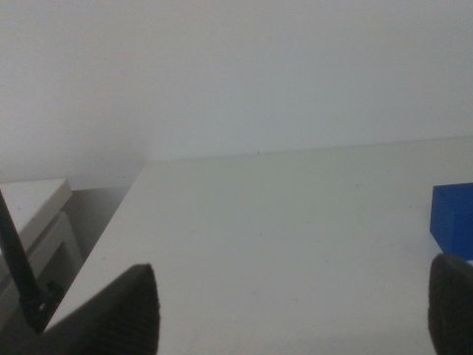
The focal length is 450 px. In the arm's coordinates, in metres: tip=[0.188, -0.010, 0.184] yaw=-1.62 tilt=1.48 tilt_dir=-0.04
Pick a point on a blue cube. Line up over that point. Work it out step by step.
Blue cube: pixel (472, 211)
Going straight down, the gripper lands: below the image
Error right in the image ≈ 0.146 m
Error up in the image ≈ 0.227 m
Image right, in the arm's axes = (cos(yaw), sin(yaw)) = (cos(-1.62), sin(-1.62)) = (-0.049, -0.999)
Image up, in the arm's axes = (-sin(yaw), cos(yaw)) = (0.999, -0.049)
Move = error right * image right + error up * image up = 0.146 * (-0.049, -0.999) + 0.227 * (0.999, -0.049) = (0.220, -0.157) m
Goal = tip + move = (0.188, -0.010) + (0.220, -0.157) = (0.408, -0.167) m
Distance to move = sqrt(0.220^2 + (-0.157)^2) = 0.270 m
Already lined up (within 0.02 m)? 0.270 >= 0.02, so no
